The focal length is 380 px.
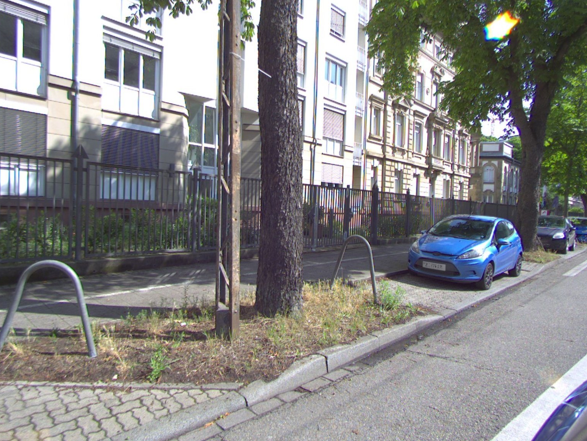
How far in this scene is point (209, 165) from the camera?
16357mm

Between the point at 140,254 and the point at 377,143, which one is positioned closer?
the point at 140,254

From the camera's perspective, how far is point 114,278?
649 cm

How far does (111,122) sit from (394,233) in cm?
1164

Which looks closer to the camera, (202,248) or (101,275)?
(101,275)

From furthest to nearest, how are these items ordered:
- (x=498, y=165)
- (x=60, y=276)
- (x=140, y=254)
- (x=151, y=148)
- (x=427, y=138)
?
(x=498, y=165) → (x=427, y=138) → (x=151, y=148) → (x=140, y=254) → (x=60, y=276)

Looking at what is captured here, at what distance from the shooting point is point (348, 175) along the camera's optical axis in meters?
23.2

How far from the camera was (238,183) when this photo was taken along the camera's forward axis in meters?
3.80

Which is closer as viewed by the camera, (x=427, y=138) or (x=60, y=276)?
(x=60, y=276)

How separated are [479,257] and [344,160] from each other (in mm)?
15410

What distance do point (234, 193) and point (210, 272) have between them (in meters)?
4.13

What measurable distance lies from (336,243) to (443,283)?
4.49 m

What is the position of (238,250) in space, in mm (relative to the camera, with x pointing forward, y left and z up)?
(3868, 562, -297)

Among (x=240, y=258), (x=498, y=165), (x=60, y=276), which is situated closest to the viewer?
(x=240, y=258)

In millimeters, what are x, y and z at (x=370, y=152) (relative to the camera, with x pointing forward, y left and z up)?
(24632, -4841, 4204)

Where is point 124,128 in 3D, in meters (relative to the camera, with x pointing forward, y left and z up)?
(13.01, 5.96, 3.13)

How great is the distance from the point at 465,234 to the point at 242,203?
7.92m

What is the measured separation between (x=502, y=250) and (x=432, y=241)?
151 cm

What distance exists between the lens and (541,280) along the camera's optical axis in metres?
9.31

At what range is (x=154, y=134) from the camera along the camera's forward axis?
45.5ft

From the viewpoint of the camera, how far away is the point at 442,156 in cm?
3249

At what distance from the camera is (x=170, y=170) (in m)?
7.97

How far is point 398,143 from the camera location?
28.4 meters
